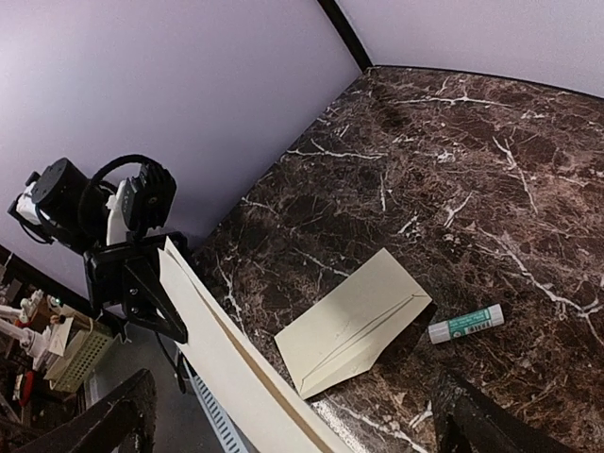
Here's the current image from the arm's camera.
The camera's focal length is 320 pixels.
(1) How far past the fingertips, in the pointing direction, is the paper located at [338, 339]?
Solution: Roughly 25.0 cm.
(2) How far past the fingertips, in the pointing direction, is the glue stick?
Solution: Roughly 17.1 cm.
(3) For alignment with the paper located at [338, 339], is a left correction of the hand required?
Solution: no
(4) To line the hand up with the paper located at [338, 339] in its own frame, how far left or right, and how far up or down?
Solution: It's 6.0 cm to the right and 23.0 cm down in the gripper's frame.
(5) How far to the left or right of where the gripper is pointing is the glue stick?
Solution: My estimate is 20.8 cm to the right.
